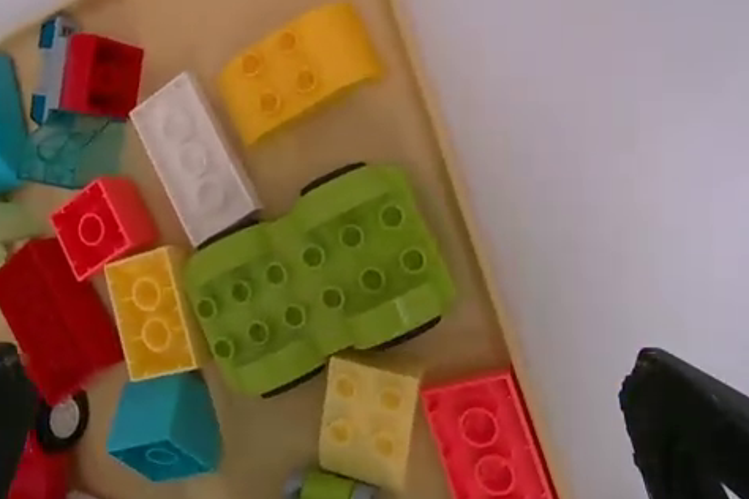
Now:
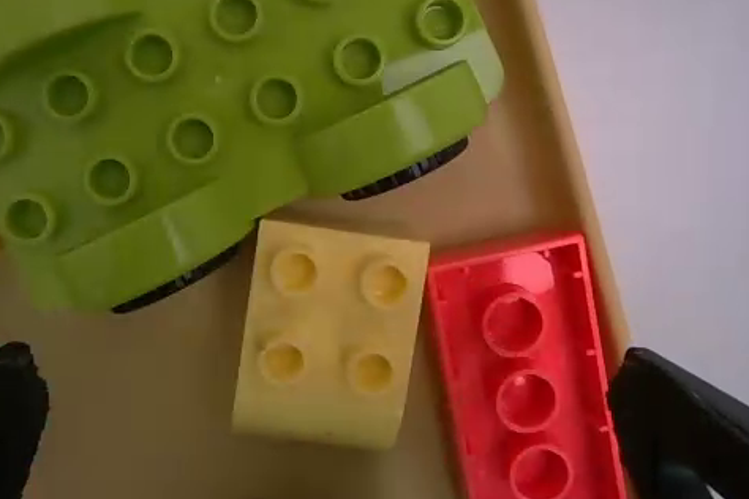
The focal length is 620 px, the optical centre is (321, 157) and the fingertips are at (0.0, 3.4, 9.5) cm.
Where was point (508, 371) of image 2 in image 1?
[479, 455]
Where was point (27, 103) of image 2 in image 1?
[223, 294]
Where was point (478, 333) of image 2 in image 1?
[457, 431]
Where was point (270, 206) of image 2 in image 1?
[333, 350]
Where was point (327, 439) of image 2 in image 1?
[363, 479]
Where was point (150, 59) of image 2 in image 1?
[275, 275]
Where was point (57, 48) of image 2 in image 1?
[236, 270]
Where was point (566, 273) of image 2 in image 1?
[504, 396]
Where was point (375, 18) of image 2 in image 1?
[379, 257]
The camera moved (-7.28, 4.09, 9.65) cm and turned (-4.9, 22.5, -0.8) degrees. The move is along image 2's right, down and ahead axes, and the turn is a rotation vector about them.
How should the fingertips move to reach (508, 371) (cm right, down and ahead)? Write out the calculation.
Same point in image 1: (479, 455)
Lens distortion: small
Corrected for the turn = (479, 455) rotated by (4.9, -22.5, 0.8) degrees = (227, 387)
Parallax in x = 227 − 508 = -281 px
Pixels from centre = 227 − 321 = -94 px
Depth = (focal length × move right − pixels from centre × move ahead) ÷ parallax = (620 × (-7.28) − (-94) × 9.65) ÷ (-281) = (-4513.6 − (-907.1)) ÷ (-281) = -3606.5 ÷ (-281) = 12.8 cm
Right of the camera = (x − centre x) × depth ÷ focal length = (508 − 321) × 12.8 ÷ 620 = 3.9 cm
Down from the camera = (y − centre y) × depth ÷ focal length = (371 − 157) × 12.8 ÷ 620 = 4.4 cm
Offset = (right, down, depth) − fingertips = (3.9, 4.4, 12.8) − (0.0, 3.4, 9.5) = (3.9, 1.0, 3.3) cm
Between the fingers? no
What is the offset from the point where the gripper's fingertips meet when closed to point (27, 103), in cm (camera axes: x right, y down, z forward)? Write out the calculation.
Same point in image 1: (223, 294)
Lens distortion: small
Corrected for the turn = (223, 294) rotated by (4.9, -22.5, 0.8) degrees = (-56, 252)
Parallax in y = 252 − 103 = 149 px
Pixels from centre = 252 − 157 = 95 px
Depth = (focal length × move down − pixels from centre × move ahead) ÷ parallax = (620 × 4.09 − 95 × 9.65) ÷ 149 = (2535.8 − 916.75) ÷ 149 = 1619.05 ÷ 149 = 10.9 cm
Right of the camera = (x − centre x) × depth ÷ focal length = (27 − 321) × 10.9 ÷ 620 = -5.2 cm
Down from the camera = (y − centre y) × depth ÷ focal length = (103 − 157) × 10.9 ÷ 620 = -0.9 cm
Offset = (right, down, depth) − fingertips = (-5.2, -0.9, 10.9) − (0.0, 3.4, 9.5) = (-5.2, -4.3, 1.4) cm
Between the fingers? no
